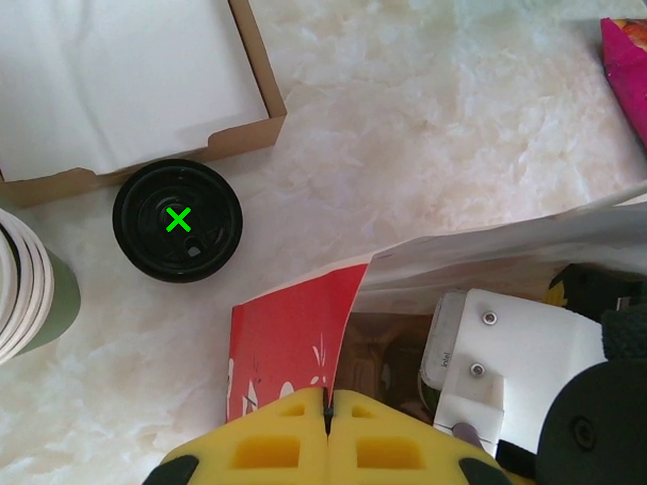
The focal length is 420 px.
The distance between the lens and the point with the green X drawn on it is 0.318 metres.
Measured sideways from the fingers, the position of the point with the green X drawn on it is 0.114 metres to the left.
